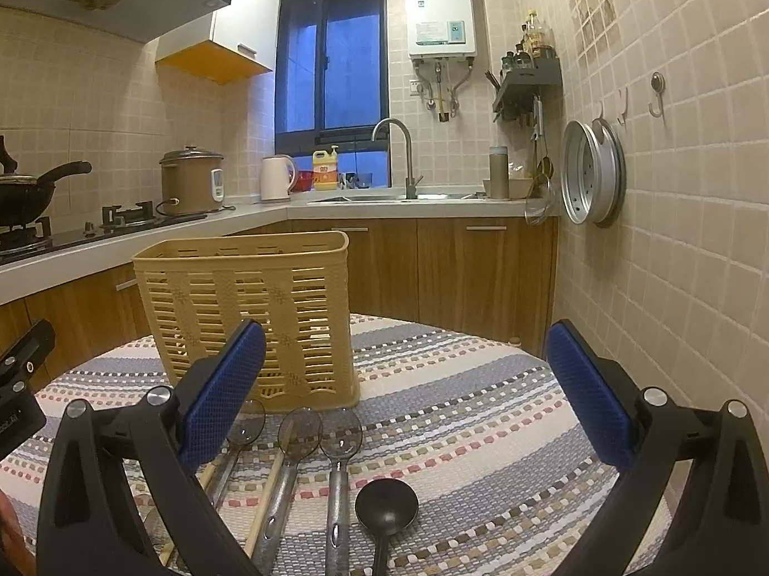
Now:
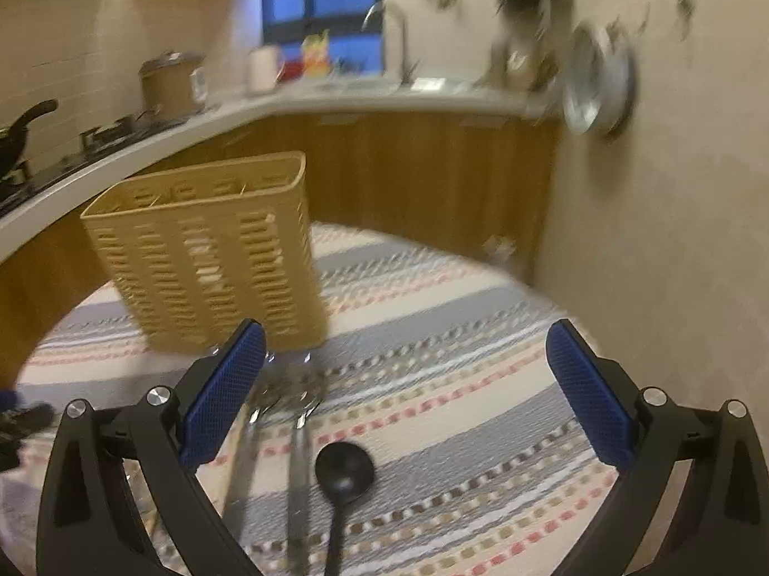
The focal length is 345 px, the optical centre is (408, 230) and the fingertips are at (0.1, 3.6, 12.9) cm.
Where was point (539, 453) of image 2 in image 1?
[574, 480]
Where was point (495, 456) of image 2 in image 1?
[532, 487]
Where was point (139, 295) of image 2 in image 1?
[178, 343]
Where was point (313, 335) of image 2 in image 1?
[348, 396]
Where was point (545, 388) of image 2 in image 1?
[570, 428]
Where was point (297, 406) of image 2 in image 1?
[333, 455]
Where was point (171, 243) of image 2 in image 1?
[222, 294]
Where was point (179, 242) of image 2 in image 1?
[231, 293]
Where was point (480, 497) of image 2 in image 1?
[523, 523]
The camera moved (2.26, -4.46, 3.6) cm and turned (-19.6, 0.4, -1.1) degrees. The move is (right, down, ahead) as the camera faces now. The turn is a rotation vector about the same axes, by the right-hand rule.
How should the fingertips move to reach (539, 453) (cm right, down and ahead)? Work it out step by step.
In image 1: (574, 480)
Lens distortion: too large to triangulate
Depth: about 18.9 cm
Right of the camera: about 9.1 cm
Down from the camera: about 15.5 cm
Offset = (right, down, depth) - fingertips = (9.1, 15.5, 18.9) - (0.1, 3.6, 12.9) = (9.0, 11.9, 6.0) cm
If I closed now, would that point be between the fingertips? no
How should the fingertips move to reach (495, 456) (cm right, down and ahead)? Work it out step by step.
In image 1: (532, 487)
Lens distortion: too large to triangulate
Depth: about 19.1 cm
Right of the camera: about 5.9 cm
Down from the camera: about 15.3 cm
Offset = (right, down, depth) - fingertips = (5.9, 15.3, 19.1) - (0.1, 3.6, 12.9) = (5.8, 11.7, 6.2) cm
If I closed now, would that point be between the fingertips? no
